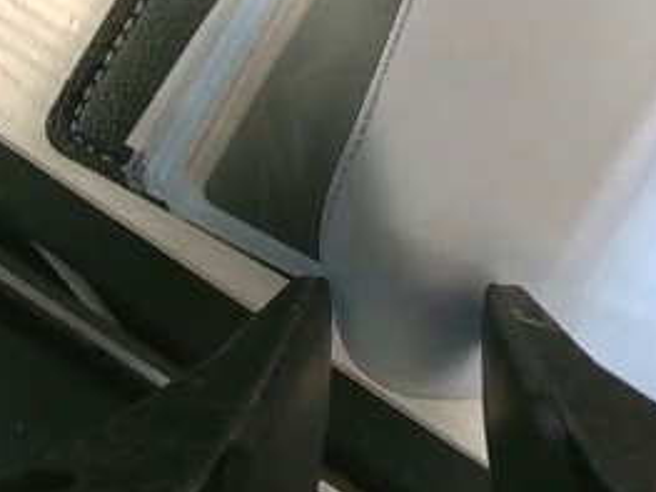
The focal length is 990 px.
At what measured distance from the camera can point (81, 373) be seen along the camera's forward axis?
166 mm

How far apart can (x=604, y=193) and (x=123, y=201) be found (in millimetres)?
75

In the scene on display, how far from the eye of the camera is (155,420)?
9.2cm

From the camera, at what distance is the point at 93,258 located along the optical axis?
6.29 inches

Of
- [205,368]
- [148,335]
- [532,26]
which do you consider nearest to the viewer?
[205,368]

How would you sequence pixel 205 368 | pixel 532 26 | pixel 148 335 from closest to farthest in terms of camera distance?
pixel 205 368, pixel 532 26, pixel 148 335

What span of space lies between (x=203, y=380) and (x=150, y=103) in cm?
5.8

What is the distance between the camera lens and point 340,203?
0.15 metres

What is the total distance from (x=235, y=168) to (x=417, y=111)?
1.11 inches

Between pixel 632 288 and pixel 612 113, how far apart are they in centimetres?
3.5

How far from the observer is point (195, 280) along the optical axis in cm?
16.3

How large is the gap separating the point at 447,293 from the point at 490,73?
0.04 m

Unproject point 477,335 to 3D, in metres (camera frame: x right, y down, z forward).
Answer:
(0.024, 0.014, 0.158)

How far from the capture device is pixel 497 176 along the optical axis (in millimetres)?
146

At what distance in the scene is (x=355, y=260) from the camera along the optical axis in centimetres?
15.0

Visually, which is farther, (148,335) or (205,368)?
(148,335)

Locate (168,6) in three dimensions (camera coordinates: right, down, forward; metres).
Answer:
(-0.023, -0.036, 0.146)

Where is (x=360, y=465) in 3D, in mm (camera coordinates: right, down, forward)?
(6, 40, 182)

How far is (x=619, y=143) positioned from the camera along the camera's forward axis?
0.15 meters

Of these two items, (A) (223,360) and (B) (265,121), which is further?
(B) (265,121)

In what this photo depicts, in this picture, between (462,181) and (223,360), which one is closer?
(223,360)

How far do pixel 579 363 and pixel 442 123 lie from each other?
4.9cm

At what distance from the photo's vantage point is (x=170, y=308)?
0.16 metres
